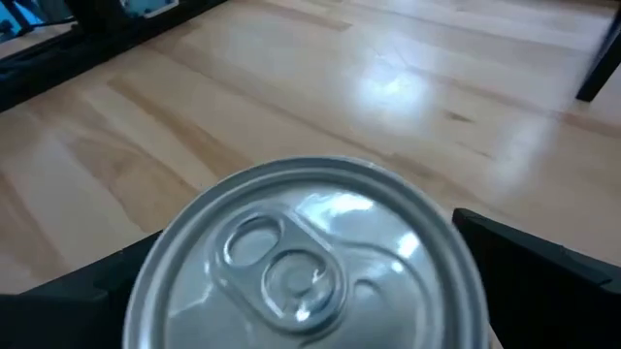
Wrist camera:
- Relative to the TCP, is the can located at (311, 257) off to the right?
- no
